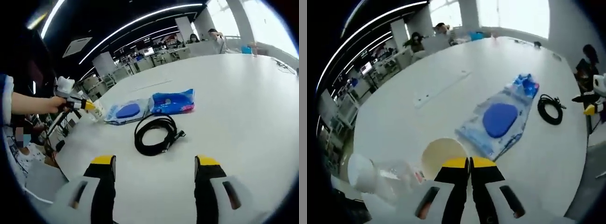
Tell me how far into the scene pixel column 500, row 38 sits, measured from the camera. In inches, please. No need to be exact. Tell me briefly.
Answer: About 41 inches.
Tell me how far into the scene pixel column 432, row 109 sits, measured from the camera. In inches, please. No need to be exact. Tell me briefly.
Answer: About 12 inches.
Tell me how far into the scene pixel column 428, row 82 sits, measured from the camera. In inches, please. No need to be exact. Tell me briefly.
Answer: About 16 inches.
Tell me how far into the scene pixel column 471, row 67 sits, measured from the camera. In inches, please. No need to be exact. Tell me briefly.
Answer: About 17 inches.
Tell me how far into the scene pixel column 490, row 39 sits, measured from the camera. In inches, please. No need to be exact. Tell me briefly.
Answer: About 39 inches.
Tell me how far into the scene pixel column 513, row 107 sits, measured from the camera. In inches, please. No need to be exact. Tell me briefly.
Answer: About 10 inches.
Straight-line distance, pixel column 432, row 109 to pixel column 500, row 38 in inches? No need to be exact. Tell me briefly.
Answer: 56 inches or so.
